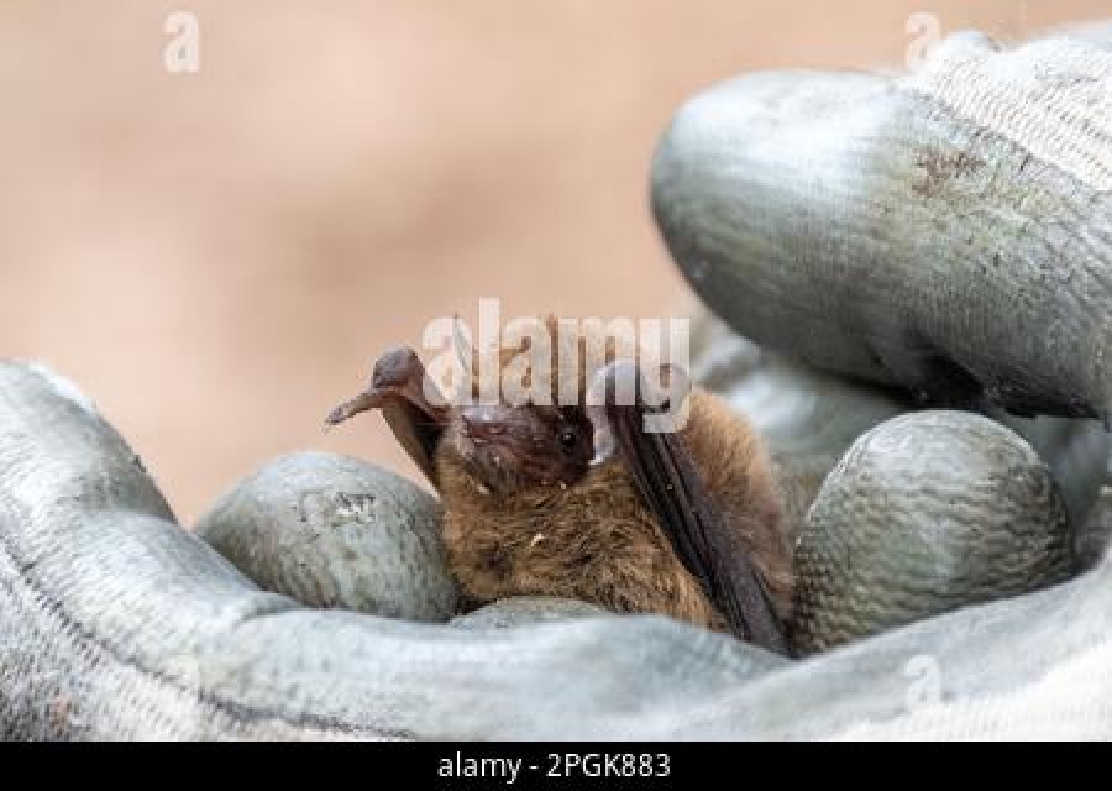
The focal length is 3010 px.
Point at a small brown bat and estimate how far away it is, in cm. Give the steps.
Pixel: (599, 498)
Edge pixels: (337, 409), (791, 577)
Apparent size = √((791 - 337)² + (577 - 409)²) = 484 px
Physical size ≈ 4.6 cm
Depth = focal length · physical size / apparent size = 3010 · 4.6 / 484 = 28.6 cm
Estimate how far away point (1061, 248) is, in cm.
26.9
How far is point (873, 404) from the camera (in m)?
0.323
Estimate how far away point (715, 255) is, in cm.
32.3
